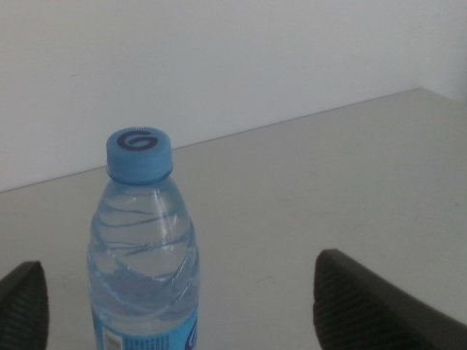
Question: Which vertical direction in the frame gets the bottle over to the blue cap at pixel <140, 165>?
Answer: up

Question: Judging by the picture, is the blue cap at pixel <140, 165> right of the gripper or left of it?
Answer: left

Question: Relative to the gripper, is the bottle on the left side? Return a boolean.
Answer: True

